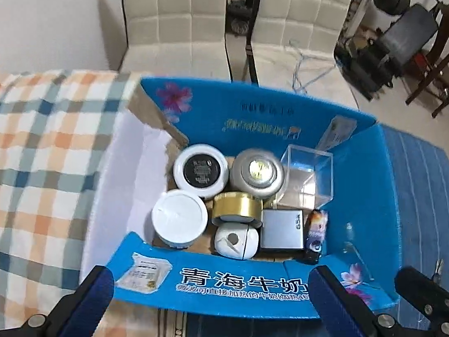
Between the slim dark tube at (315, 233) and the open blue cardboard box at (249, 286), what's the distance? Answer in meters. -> About 0.125 m, straight-line.
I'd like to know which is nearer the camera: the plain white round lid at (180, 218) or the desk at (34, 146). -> The closer one is the plain white round lid.
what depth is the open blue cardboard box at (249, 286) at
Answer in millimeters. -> I'd estimate 260 mm.
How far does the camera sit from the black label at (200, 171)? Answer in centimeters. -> 33.3 cm from the camera.
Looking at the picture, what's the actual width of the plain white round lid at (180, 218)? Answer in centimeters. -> Close to 6.7 cm.
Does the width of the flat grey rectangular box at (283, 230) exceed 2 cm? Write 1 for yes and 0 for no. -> 1
